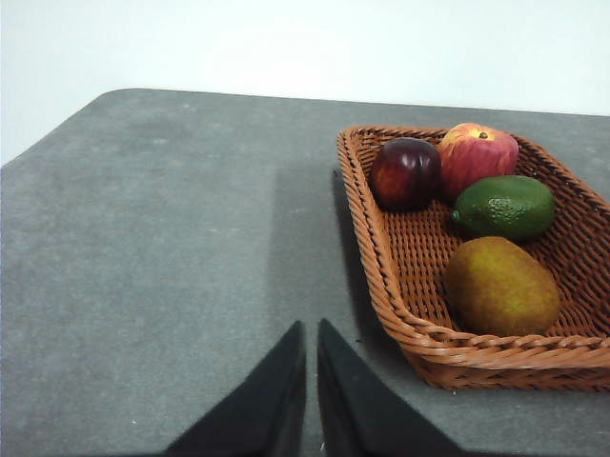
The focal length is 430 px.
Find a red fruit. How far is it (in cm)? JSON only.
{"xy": [478, 157], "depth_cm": 36.7}
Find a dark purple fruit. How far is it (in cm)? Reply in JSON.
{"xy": [405, 171], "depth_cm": 36.5}
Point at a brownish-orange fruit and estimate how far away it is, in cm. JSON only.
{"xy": [500, 287], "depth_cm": 24.8}
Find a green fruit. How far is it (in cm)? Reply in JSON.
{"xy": [505, 204], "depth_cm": 32.8}
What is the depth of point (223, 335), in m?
0.269
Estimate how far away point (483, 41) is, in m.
0.666
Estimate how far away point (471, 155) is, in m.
0.370
